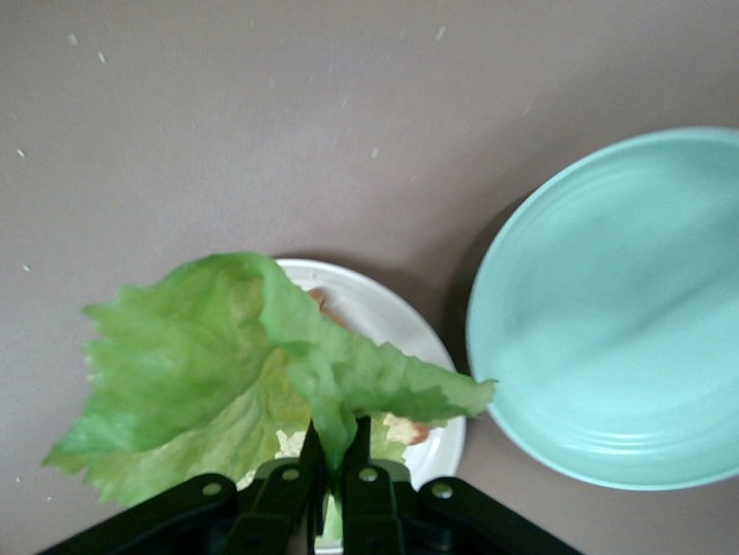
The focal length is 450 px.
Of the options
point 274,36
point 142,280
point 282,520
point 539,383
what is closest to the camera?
point 282,520

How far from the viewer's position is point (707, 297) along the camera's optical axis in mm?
246

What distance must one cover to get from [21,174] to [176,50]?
13.1 centimetres

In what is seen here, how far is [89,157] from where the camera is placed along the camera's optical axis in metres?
0.273

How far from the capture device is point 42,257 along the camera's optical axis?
0.961 ft

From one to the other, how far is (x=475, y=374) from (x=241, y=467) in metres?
0.143

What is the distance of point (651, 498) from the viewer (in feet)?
0.938

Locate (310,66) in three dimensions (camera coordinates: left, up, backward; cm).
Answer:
(3.5, 11.8, -24.6)

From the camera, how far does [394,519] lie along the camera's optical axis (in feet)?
0.305

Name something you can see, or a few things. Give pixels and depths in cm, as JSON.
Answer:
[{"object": "mint-green plate", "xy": [612, 313], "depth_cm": 25.5}]

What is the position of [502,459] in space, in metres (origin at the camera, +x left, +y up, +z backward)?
(-0.085, -0.117, -0.290)

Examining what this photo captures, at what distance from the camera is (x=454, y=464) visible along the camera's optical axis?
0.866ft

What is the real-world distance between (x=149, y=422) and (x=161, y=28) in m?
0.224

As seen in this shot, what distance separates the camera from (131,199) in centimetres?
27.6

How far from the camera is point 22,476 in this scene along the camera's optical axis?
0.340m

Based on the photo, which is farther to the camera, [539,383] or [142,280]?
[142,280]

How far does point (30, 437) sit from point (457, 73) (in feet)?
1.274

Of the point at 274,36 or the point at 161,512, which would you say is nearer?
the point at 161,512
